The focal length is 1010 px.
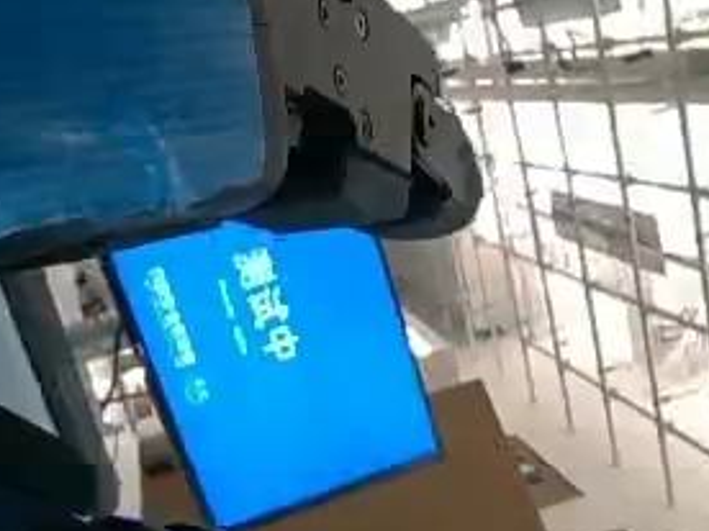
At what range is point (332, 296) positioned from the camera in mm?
1283

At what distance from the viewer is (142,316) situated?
1.226 m

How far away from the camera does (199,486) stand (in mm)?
1279

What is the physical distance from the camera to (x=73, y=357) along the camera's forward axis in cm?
120.7

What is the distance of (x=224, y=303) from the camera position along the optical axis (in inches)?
49.19

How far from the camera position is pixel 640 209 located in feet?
15.670

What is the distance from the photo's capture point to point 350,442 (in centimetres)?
131.9

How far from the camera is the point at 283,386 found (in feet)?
4.226

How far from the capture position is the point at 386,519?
3.531 meters
